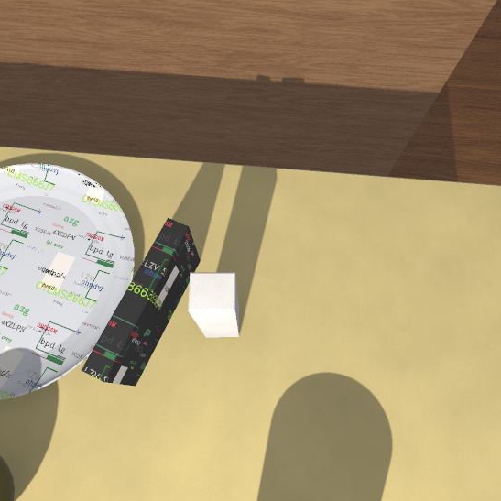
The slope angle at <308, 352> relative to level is 0 deg.
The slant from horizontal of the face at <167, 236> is 0 deg.
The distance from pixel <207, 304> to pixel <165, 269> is 4.8 centimetres.
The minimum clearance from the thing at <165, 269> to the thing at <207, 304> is 2.1 centimetres.
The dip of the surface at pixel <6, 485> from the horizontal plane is 86 deg.
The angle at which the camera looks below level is 70 deg.
